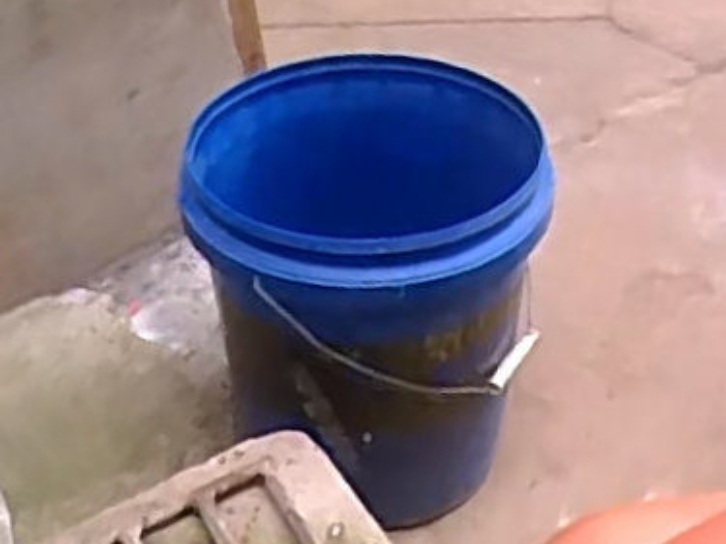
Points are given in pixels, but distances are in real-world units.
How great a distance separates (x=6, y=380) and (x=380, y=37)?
910 millimetres

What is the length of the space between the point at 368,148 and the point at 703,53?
816 mm

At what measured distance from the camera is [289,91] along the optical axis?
3.365 ft

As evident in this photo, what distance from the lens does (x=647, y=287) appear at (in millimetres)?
1250

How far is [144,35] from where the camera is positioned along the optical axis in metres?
1.13

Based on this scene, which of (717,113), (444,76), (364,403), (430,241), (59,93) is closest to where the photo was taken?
(430,241)

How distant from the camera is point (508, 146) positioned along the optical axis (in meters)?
0.98

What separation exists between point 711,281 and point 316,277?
60.9cm

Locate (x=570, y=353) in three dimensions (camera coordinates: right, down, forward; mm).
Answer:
(223, 88, 1215)

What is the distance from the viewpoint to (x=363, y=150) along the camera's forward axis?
1043 mm

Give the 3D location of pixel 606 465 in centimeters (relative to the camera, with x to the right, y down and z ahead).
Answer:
(22.8, 18.1, 105.1)

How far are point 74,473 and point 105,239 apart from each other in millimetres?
312

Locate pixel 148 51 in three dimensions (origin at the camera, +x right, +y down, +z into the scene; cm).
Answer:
(-21.9, -22.4, 114.7)

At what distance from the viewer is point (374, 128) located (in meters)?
1.05

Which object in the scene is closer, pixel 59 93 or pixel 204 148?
pixel 204 148

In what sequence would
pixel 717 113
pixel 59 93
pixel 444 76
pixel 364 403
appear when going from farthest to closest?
pixel 717 113 > pixel 59 93 > pixel 444 76 > pixel 364 403

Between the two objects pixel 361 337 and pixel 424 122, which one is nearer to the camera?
pixel 361 337

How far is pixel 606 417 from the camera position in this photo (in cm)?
110.4

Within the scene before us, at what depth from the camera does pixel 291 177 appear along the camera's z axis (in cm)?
105.9

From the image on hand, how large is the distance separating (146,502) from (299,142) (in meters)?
0.39

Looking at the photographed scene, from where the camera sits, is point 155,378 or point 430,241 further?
point 155,378

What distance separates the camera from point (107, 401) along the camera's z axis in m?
1.11

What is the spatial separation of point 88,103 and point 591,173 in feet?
2.10
